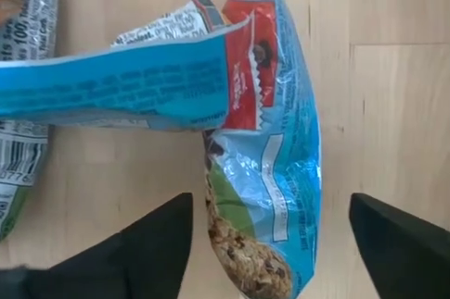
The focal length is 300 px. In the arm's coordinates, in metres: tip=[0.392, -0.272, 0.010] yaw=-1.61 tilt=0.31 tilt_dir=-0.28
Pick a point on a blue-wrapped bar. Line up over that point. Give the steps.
Blue-wrapped bar: at (263, 181)
Where the gripper would land: (270, 211)
Offset right in the picture ≈ -0.005 m
Offset up in the picture ≈ 0.013 m
Picture right, in the arm's axes = (cos(yaw), sin(yaw)) = (cos(-1.61), sin(-1.61)) = (-0.039, -0.999)
Picture up, in the arm's axes = (-sin(yaw), cos(yaw)) = (0.999, -0.039)
Move = offset right × picture right + offset up × picture up = -0.005 × (-0.039, -0.999) + 0.013 × (0.999, -0.039) = (0.013, 0.004) m
Goal = tip + move = (0.392, -0.272) + (0.013, 0.004) = (0.405, -0.268) m
Length of the move = √(0.013² + 0.004²) = 0.014 m
Lined up already (within 0.02 m)? 0.014 < 0.02, so yes
